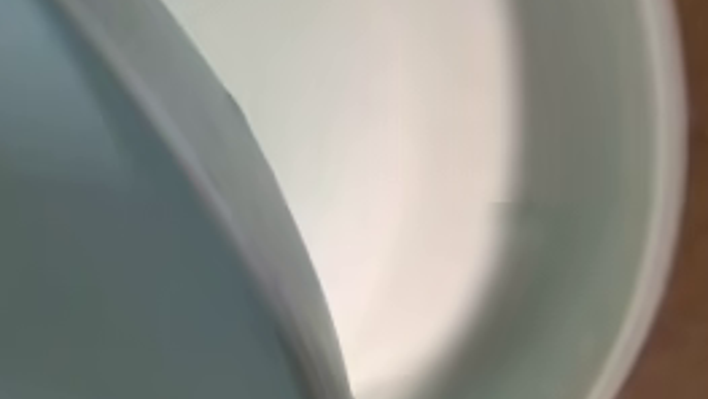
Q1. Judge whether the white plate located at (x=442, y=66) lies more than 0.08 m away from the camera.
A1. Yes.

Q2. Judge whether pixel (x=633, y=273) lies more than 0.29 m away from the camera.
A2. No.

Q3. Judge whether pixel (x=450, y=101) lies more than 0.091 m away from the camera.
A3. Yes.

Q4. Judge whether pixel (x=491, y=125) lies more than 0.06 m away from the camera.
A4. Yes.

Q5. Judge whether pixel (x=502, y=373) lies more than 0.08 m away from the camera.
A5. Yes.

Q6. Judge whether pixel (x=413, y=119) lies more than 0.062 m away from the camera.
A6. Yes.

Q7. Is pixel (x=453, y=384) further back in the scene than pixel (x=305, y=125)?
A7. Yes.

